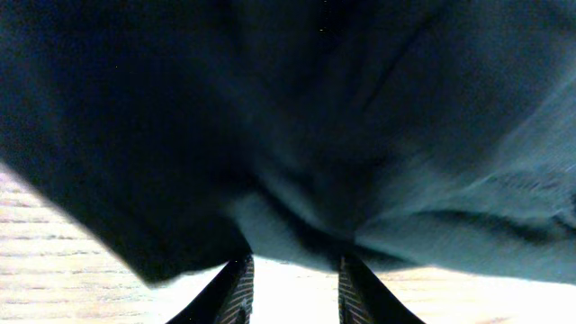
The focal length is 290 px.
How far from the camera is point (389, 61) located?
0.246 feet

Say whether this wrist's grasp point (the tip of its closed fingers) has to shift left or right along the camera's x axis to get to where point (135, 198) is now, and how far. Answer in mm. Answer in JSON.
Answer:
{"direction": "left", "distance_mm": 41}

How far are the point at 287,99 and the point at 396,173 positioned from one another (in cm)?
4.2

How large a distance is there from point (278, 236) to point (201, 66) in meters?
0.058

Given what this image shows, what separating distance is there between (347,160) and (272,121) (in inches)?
1.02

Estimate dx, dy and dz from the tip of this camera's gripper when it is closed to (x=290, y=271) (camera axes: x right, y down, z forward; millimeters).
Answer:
(1, 6, 12)

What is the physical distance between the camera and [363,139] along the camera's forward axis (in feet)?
0.276

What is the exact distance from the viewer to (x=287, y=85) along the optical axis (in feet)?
0.239

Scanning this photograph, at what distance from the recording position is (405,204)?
0.332ft

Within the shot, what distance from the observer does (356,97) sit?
7.8cm

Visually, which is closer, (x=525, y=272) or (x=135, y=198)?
(x=135, y=198)

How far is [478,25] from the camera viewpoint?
0.244 ft

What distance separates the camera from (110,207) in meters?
0.078

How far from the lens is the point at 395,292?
0.448 feet

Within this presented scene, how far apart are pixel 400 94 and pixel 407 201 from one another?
38 mm

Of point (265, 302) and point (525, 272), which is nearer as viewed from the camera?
point (265, 302)

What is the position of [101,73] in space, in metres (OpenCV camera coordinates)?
(-0.040, -0.019, 0.062)

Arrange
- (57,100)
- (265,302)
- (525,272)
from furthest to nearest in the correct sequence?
(525,272)
(265,302)
(57,100)

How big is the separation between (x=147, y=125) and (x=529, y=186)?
0.139 m

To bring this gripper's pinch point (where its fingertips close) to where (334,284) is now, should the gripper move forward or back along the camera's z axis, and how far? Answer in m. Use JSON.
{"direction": "forward", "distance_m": 0.024}

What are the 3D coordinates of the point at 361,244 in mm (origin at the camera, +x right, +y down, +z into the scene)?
(26, 30, 107)

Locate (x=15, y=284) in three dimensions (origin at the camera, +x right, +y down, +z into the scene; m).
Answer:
(-0.078, 0.035, 0.082)

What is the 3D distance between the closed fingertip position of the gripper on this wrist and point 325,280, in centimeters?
2.8

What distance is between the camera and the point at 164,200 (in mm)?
81

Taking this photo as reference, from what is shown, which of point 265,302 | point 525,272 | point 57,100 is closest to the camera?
point 57,100

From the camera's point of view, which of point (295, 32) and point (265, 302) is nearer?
point (295, 32)

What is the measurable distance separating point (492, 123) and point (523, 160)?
2.8 centimetres
